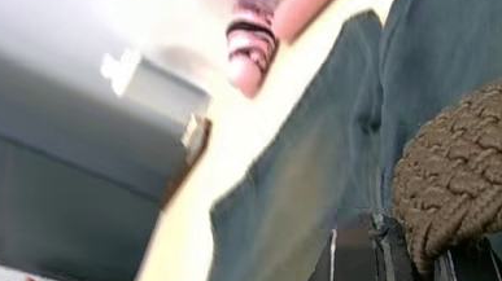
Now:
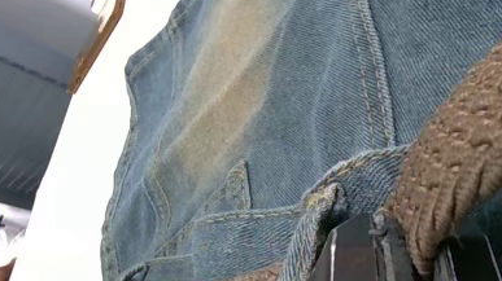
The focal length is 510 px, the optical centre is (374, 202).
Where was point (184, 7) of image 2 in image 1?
[258, 166]
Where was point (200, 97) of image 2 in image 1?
[270, 250]
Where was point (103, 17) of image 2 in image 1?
[190, 148]
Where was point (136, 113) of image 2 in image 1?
[218, 249]
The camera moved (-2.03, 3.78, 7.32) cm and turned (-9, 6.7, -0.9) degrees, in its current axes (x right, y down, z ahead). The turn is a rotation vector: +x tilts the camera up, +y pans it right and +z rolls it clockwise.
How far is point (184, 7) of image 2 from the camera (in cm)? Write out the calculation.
Match in image 1: (258, 166)
Lens distortion: small
With the camera's turn undone = (258, 166) rotated by (9, -6.7, 0.9) degrees = (191, 79)
Disparity in y = 79 - 7 = 72 px
Pixels from centre = 79 - 202 = -123 px
Depth = (focal length * move down - pixels from centre * move ahead) / disparity = (510 * 3.78 - (-123) * 7.32) / 72 = (1927.8 - (-900.36)) / 72 = 2828.16 / 72 = 39.3 cm
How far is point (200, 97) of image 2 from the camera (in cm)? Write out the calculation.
Match in image 1: (270, 250)
Lens distortion: small
With the camera's turn undone = (270, 250) rotated by (9, -6.7, 0.9) degrees = (206, 168)
Disparity in y = 168 - 97 = 71 px
Pixels from centre = 168 - 202 = -34 px
Depth = (focal length * move down - pixels from centre * move ahead) / disparity = (510 * 3.78 - (-34) * 7.32) / 71 = (1927.8 - (-248.88)) / 71 = 2176.68 / 71 = 30.7 cm
